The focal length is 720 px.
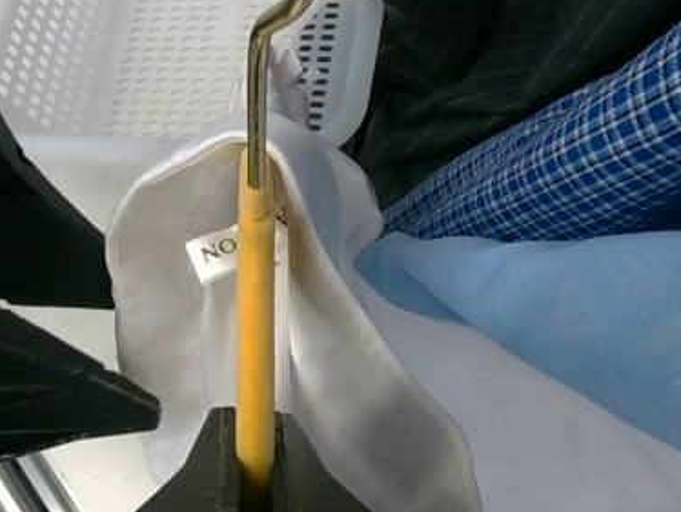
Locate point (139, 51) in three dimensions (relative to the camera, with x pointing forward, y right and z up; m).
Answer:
(0.577, -0.162, 0.163)

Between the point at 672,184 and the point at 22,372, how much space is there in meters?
0.187

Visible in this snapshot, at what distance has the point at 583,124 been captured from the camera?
184mm

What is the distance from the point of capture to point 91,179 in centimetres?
52.1

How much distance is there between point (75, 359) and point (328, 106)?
350 mm

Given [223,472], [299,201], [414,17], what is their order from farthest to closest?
1. [414,17]
2. [299,201]
3. [223,472]

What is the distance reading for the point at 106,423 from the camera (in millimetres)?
232

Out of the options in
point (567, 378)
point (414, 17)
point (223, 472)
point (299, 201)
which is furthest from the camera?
point (414, 17)

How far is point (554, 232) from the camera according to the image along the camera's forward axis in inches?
8.24

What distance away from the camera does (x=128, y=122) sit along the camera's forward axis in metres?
0.553

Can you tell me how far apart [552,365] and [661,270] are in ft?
0.115

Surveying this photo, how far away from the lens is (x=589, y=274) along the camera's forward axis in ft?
0.573

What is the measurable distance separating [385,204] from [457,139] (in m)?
0.058

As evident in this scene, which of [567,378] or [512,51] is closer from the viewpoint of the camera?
[567,378]

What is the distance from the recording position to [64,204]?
0.896 ft

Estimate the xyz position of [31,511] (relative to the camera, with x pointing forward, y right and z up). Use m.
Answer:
(0.454, -0.211, -0.174)

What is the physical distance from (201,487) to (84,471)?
16.16 inches

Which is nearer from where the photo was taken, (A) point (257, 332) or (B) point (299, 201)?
(A) point (257, 332)

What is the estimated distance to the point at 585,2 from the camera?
0.370m

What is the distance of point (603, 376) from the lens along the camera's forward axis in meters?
0.165

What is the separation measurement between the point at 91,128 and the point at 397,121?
24.6 centimetres

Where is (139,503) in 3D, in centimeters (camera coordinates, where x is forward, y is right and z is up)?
(44.6, -13.2, -16.3)

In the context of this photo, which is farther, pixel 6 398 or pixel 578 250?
pixel 6 398
